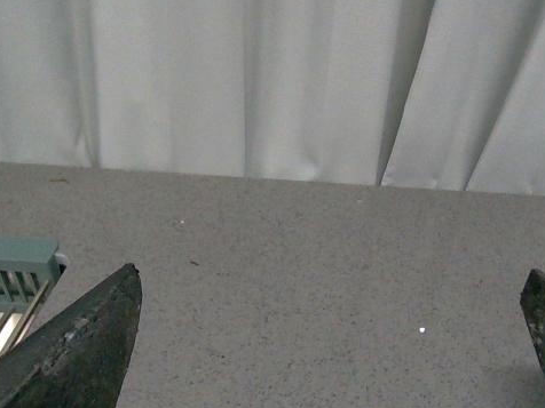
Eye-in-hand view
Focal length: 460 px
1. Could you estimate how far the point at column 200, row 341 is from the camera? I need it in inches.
About 16.4 in.
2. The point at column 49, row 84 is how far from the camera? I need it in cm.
About 59.9 cm.
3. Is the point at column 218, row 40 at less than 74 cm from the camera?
Yes.
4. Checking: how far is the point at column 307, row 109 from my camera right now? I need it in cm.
About 59.4 cm.
